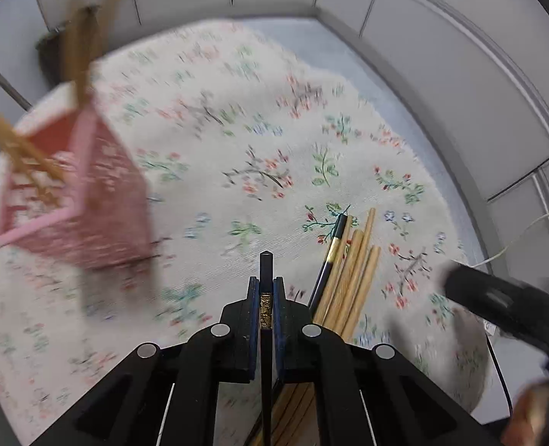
<question>i need the depth for the spot at x=288, y=65</question>
<answer>Its depth is about 0.244 metres.</answer>
<question>Given 0.083 metres, is the spot at x=291, y=252 nearer the camera than that?</question>
<answer>no</answer>
<question>Distance of the spot at x=337, y=212 from the lens?</question>
<answer>Around 0.181 metres.</answer>
<question>Can you measure the spot at x=291, y=252 to the spot at x=75, y=223?</question>
<answer>Approximately 0.138 metres.</answer>
<question>How far off is the spot at x=292, y=218 from the spot at x=288, y=65?</question>
<answer>It's about 0.202 metres.</answer>
<question>What's the length of the vector from the spot at x=175, y=392 to the spot at x=337, y=212?</question>
<answer>Close to 0.164 metres.</answer>
